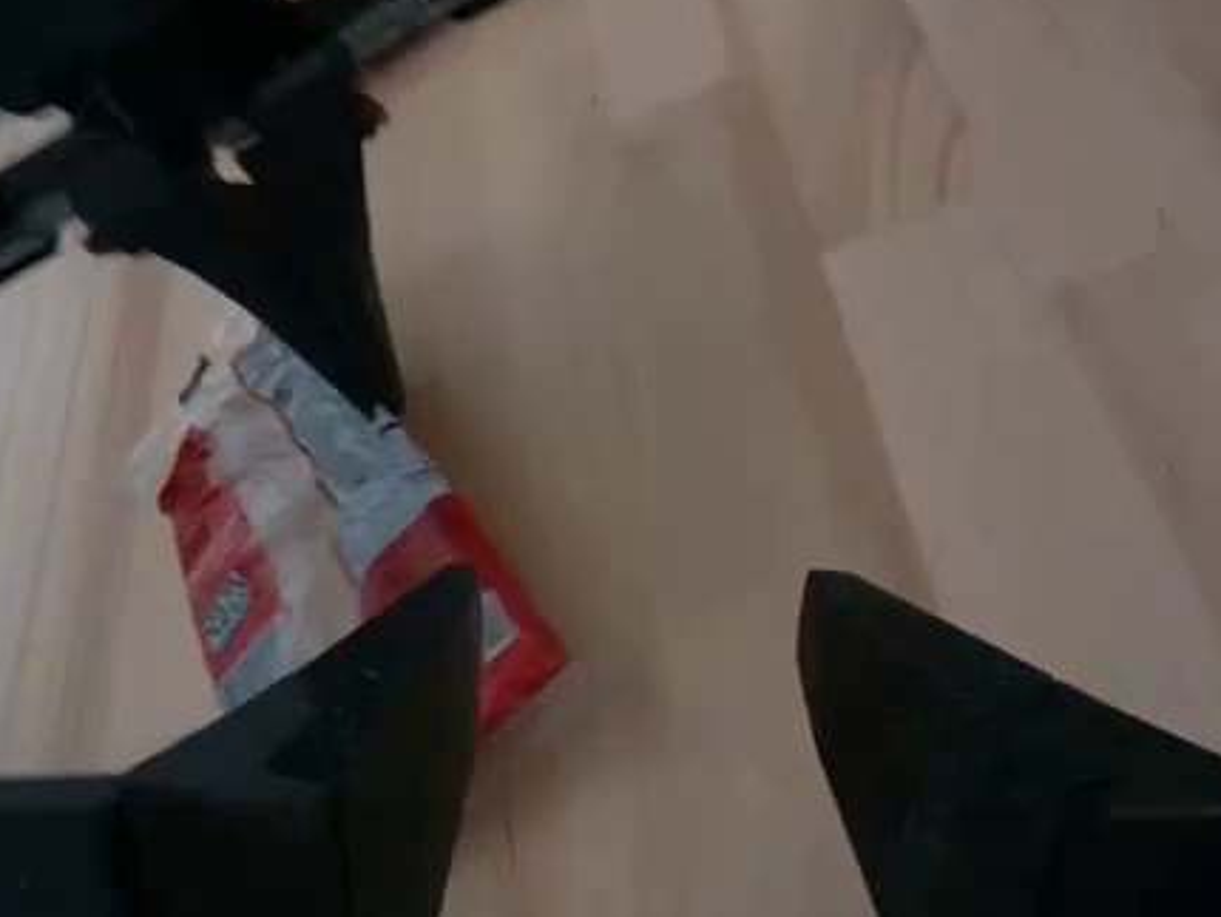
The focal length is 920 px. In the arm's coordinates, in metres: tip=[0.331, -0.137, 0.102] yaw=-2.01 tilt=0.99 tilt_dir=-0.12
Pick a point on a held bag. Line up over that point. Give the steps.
Held bag: at (333, 543)
Spot straight below the gripper: (840, 796)
Offset right in the picture ≈ -0.115 m
Offset up in the picture ≈ 0.069 m
Picture right, in the arm's axes = (cos(yaw), sin(yaw)) = (cos(-2.01), sin(-2.01)) = (-0.425, -0.905)
Picture up, in the arm's axes = (-sin(yaw), cos(yaw)) = (0.905, -0.425)
Move = offset right × picture right + offset up × picture up = -0.115 × (-0.425, -0.905) + 0.069 × (0.905, -0.425) = (0.111, 0.075) m
Target = tip + move = (0.331, -0.137) + (0.111, 0.075) = (0.442, -0.062) m
Length of the move = √(0.111² + 0.075²) = 0.134 m
Lined up already (within 0.02 m)? 0.134 ≥ 0.02, so no
